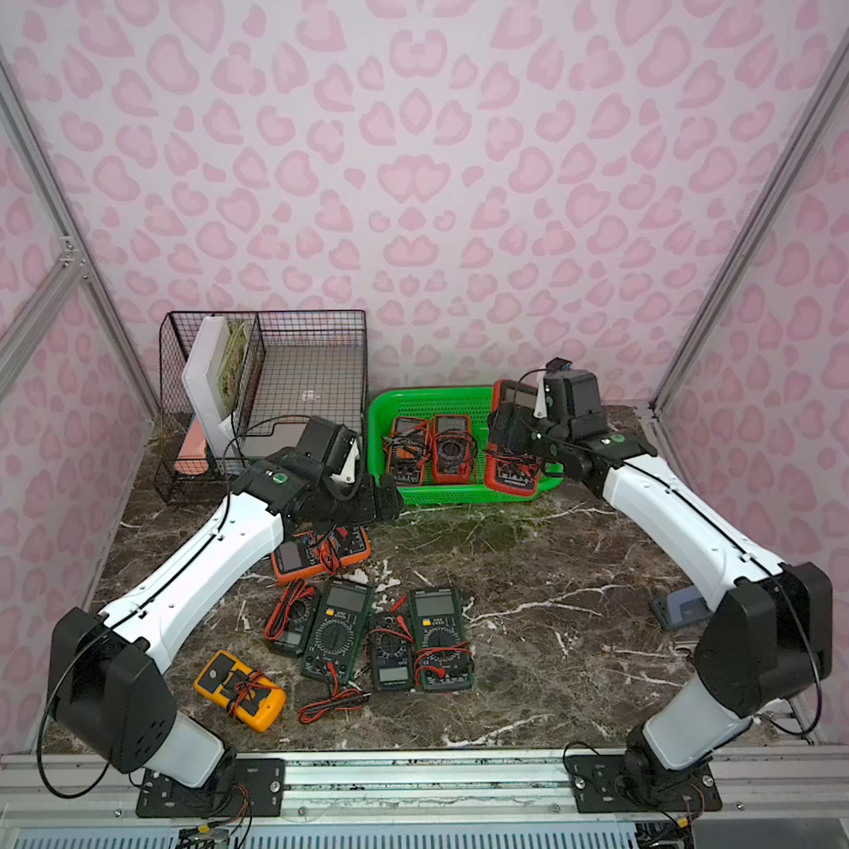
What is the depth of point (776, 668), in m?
0.455
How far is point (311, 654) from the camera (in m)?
0.852
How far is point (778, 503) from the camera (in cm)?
91.9
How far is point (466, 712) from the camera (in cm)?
81.6
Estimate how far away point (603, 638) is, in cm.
88.7
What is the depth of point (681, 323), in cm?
110.0
